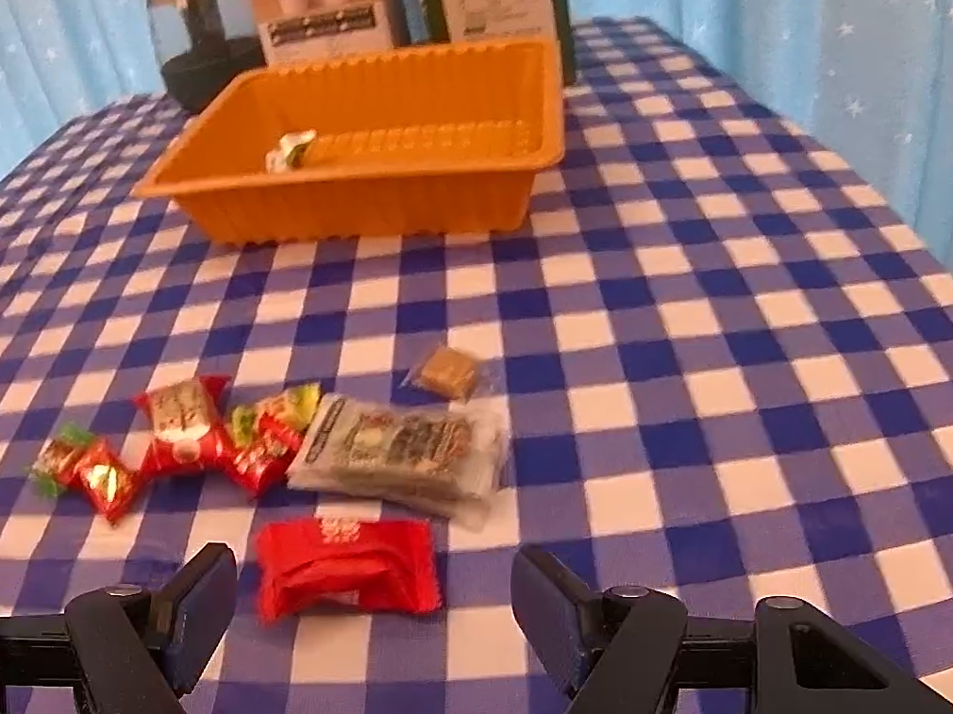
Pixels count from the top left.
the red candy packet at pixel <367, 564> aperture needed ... 0.032 metres.
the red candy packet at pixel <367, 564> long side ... 0.063 metres.
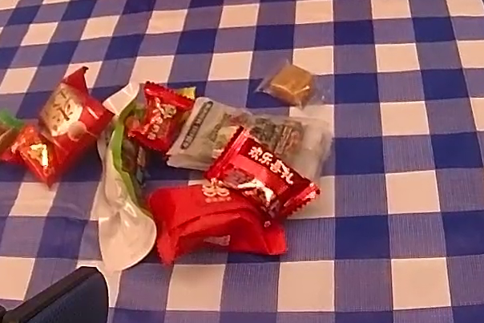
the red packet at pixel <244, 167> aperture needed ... 0.028 metres.
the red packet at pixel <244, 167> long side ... 0.050 metres.
